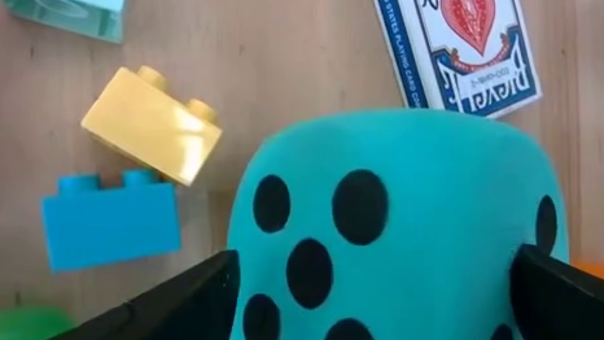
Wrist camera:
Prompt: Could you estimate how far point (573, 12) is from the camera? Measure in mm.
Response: 226mm.

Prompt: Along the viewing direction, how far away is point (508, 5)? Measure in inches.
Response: 7.2in.

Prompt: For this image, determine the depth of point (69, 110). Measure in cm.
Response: 14.0cm.

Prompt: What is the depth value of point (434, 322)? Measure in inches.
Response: 3.2in.

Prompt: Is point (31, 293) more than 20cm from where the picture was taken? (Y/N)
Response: N.

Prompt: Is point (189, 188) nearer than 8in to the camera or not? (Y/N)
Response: Y.

